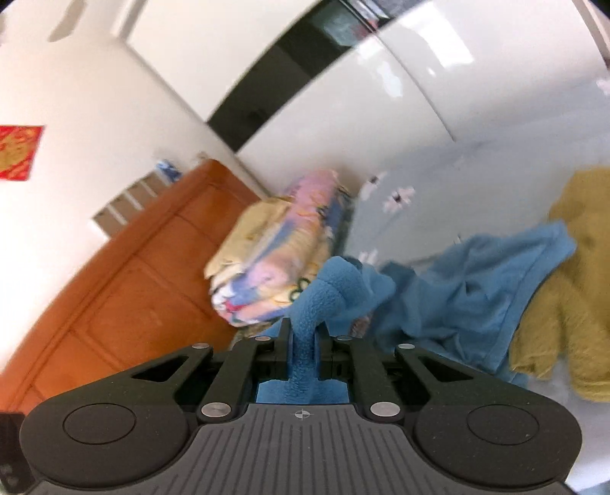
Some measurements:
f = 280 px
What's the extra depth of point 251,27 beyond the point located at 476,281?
approximately 73.2cm

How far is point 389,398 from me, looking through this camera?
approximately 6.0cm

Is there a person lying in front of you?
No, nobody is in view.

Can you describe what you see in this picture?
My black gripper is holding part of a blue cloth on a bed with a floral sheet, with a mustard-coloured fabric item on the right, folded bedding by a wooden headboard, and glossy white cabinets behind.

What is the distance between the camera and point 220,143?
approximately 161.0cm

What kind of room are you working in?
A bedroom.

